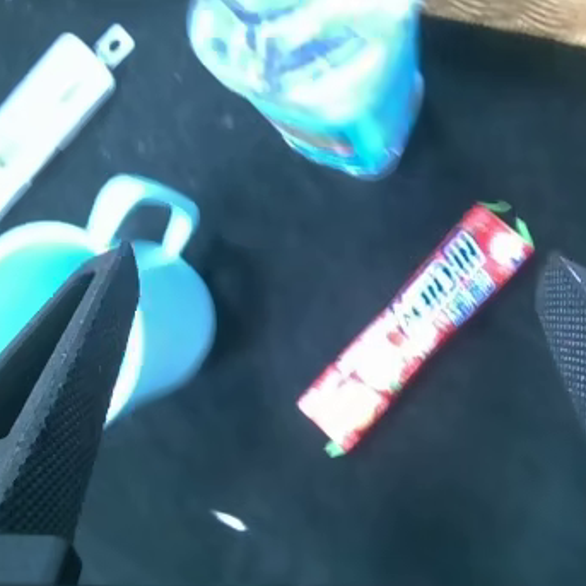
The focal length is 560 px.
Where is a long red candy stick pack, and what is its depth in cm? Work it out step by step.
Position in the image: (475, 262)
Opposite edges: (322, 429), (506, 225)
Apparent span = √((506 − 322)² + (429 − 225)²) = 275 px
True span ≈ 12.5 cm
Depth = focal length × true span / apparent span = 560 × 12.5 / 275 = 25.5 cm
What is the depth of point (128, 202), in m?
0.207
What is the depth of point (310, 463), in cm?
28.0
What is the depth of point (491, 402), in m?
0.259
